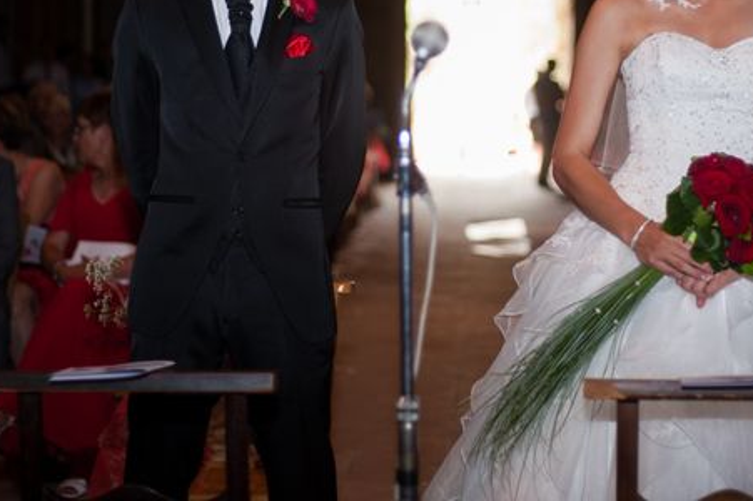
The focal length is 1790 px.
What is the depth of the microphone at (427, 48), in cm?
354.3
